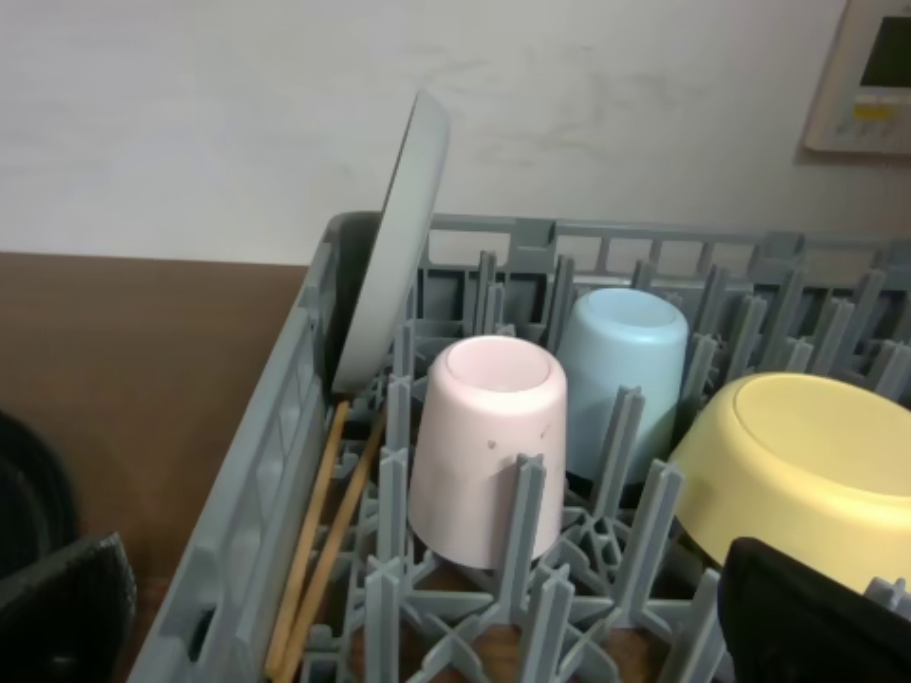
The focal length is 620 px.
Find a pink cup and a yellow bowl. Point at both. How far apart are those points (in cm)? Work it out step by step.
Pink cup: pixel (484, 446), depth ~ 24.5 cm
Yellow bowl: pixel (826, 484), depth ~ 22.5 cm
Difference across the image ~ 12.5 cm
Depth difference = 24.5 - 22.5 = 2.0 cm
Total distance = sqrt(difference across the image**2 + depth difference**2) = sqrt(12.5**2 + 2.0**2) = 12.7 cm
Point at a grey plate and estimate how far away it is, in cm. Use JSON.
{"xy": [390, 247], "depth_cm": 28.4}
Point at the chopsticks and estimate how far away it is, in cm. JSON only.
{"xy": [331, 543], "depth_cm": 28.2}
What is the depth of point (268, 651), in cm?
23.1
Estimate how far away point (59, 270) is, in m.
0.600
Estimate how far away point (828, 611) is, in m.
0.070
